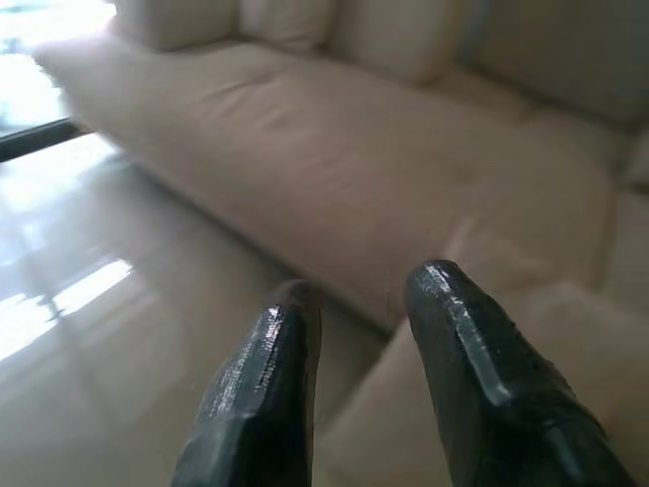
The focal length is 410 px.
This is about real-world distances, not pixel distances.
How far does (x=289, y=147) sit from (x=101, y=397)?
24.32 inches

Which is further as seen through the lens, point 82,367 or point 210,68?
point 210,68

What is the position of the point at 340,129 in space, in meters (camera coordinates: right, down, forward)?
(0.034, -0.256, 0.893)

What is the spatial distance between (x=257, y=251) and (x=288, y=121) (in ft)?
1.14

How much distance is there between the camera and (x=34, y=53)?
1.00 metres

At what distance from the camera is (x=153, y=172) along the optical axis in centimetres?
99.3

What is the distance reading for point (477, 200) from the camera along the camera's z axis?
2.724 feet

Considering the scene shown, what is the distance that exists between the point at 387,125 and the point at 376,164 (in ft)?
0.43

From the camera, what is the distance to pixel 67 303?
0.87 m

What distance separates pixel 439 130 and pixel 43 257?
0.97 metres

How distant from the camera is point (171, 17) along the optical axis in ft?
3.21

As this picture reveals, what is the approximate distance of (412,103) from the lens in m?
1.02

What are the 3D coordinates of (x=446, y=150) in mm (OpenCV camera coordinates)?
(270, -212, 900)

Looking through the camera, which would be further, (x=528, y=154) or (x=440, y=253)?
(x=528, y=154)

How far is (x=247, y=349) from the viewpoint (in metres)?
0.07

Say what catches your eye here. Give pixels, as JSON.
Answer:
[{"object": "pillow", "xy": [588, 350]}]

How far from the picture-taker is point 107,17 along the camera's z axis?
104.2 cm
